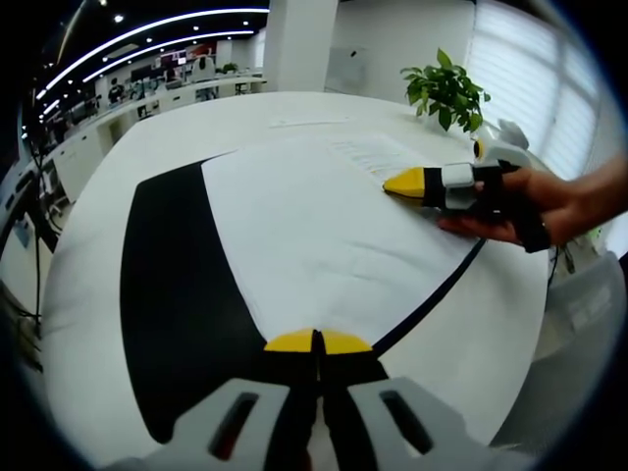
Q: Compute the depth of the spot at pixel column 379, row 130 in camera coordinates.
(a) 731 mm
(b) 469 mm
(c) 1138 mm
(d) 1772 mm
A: (b) 469 mm
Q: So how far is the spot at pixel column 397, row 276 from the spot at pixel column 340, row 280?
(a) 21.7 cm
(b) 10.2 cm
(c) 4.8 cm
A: (c) 4.8 cm
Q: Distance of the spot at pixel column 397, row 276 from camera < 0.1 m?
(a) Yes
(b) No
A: (b) No
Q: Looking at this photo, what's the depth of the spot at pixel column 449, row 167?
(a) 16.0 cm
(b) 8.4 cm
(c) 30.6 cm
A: (a) 16.0 cm
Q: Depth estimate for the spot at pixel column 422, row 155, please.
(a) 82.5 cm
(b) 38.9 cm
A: (b) 38.9 cm
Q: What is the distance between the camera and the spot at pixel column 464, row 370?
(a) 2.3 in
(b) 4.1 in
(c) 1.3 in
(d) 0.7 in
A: (b) 4.1 in
